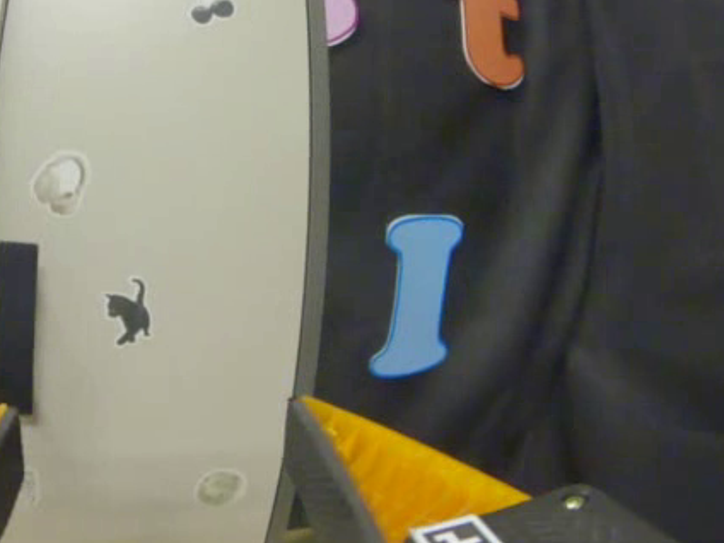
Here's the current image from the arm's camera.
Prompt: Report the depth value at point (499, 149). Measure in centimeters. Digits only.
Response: 101.2

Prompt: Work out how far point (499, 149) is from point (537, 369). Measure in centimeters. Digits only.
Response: 50.9

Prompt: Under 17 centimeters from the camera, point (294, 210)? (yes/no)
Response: no

